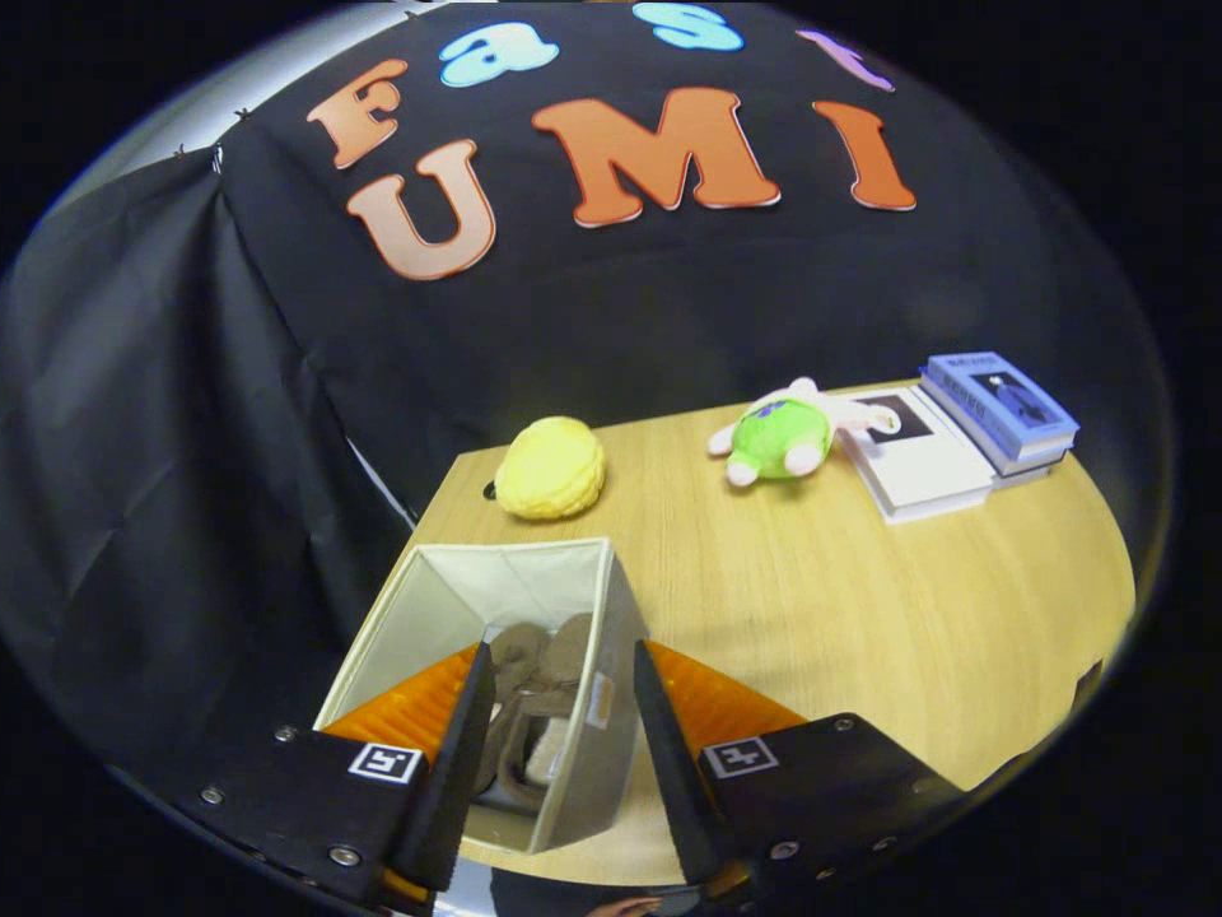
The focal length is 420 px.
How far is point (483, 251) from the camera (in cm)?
64.9
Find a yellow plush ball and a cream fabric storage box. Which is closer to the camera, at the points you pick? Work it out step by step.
Yellow plush ball: at (553, 469), depth ≈ 53.4 cm
Cream fabric storage box: at (449, 610), depth ≈ 37.2 cm
Depths: 37.2 < 53.4
Closer: cream fabric storage box
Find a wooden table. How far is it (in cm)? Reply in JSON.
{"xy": [857, 610], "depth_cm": 32.1}
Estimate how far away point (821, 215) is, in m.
0.459
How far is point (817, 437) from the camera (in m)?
0.411
